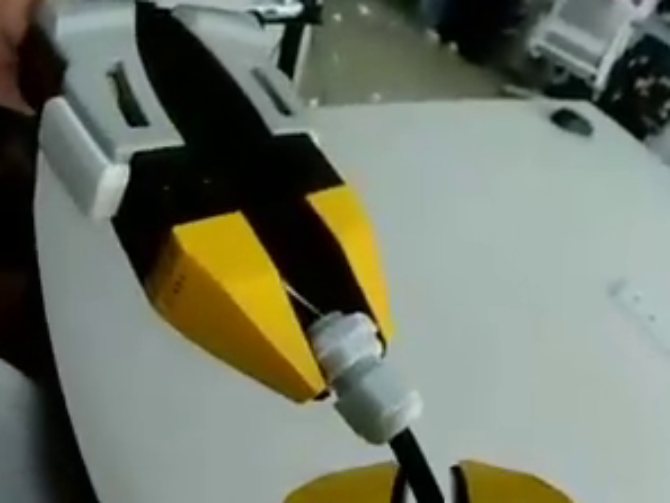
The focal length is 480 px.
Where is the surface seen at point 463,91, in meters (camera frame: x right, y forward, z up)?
(0.804, 2.855, 1.030)

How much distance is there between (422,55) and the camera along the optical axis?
3.21 metres

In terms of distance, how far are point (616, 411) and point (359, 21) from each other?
3.57m

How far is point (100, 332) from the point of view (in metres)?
0.35

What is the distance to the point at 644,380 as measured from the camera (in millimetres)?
419

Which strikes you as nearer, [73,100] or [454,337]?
[73,100]

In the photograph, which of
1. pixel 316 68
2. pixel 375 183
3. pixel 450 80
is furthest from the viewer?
pixel 450 80

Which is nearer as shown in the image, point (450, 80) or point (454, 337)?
point (454, 337)

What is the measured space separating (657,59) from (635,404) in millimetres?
2568

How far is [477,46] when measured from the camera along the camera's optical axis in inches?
130.05

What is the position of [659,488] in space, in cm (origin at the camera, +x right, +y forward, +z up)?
(28.5, 32.2, -22.5)

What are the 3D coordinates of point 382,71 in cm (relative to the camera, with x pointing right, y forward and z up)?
(27.1, 279.5, 111.5)

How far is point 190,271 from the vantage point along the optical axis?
0.10 metres

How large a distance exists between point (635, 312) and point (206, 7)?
0.56 meters

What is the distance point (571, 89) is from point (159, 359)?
298.9cm

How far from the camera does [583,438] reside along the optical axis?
358 millimetres

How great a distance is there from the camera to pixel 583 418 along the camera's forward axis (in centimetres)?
37.4

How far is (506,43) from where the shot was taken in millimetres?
3133

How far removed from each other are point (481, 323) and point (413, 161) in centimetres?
26.9

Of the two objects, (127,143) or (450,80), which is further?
(450,80)

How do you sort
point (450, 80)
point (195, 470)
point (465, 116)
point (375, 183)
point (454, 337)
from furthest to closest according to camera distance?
point (450, 80) → point (465, 116) → point (375, 183) → point (454, 337) → point (195, 470)

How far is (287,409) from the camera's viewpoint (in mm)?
338

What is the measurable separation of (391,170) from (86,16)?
0.51 m
